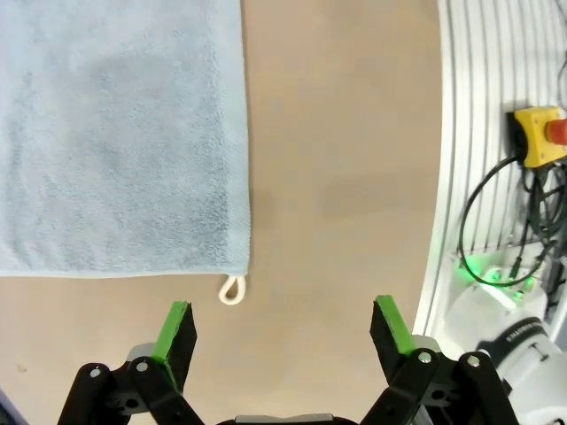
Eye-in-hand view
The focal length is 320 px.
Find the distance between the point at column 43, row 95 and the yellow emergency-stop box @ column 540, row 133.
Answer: 0.55 metres
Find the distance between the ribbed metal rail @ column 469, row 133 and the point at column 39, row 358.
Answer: 0.63 metres
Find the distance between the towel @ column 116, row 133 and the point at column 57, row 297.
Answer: 0.18 metres
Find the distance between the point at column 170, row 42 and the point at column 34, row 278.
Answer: 0.26 metres
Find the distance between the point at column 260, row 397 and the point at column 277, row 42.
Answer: 0.35 metres
